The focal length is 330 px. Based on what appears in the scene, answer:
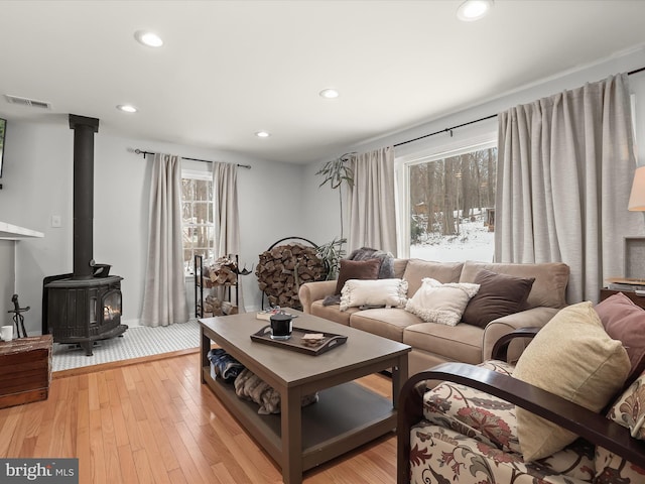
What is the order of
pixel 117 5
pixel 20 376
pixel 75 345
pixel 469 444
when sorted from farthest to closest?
pixel 75 345
pixel 20 376
pixel 117 5
pixel 469 444

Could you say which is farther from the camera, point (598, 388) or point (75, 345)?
point (75, 345)

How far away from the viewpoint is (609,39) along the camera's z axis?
216cm

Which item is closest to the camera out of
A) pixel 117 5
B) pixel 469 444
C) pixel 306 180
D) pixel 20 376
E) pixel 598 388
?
pixel 598 388

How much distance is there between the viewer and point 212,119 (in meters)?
3.52

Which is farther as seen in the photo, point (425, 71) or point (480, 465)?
point (425, 71)

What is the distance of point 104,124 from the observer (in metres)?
3.62

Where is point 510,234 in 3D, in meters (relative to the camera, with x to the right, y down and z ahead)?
(1.61, -0.06, 2.86)

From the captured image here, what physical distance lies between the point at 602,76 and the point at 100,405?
13.6 feet

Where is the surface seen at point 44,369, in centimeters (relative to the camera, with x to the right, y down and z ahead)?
(-187, 86, 225)

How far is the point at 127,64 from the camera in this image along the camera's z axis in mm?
2387

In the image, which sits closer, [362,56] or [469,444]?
[469,444]

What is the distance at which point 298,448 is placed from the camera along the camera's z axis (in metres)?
1.46

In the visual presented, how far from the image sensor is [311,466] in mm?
1504

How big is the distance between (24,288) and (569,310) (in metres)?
4.71

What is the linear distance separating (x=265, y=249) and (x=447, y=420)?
14.3 ft

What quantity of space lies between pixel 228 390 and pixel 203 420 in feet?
0.73

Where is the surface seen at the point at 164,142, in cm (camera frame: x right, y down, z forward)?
(-205, -129, 436)

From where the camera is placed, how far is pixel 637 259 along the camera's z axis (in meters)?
2.15

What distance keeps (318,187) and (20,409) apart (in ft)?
13.4

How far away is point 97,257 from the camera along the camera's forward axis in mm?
3998

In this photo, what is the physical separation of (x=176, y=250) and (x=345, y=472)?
3.57m

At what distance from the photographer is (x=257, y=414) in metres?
1.83
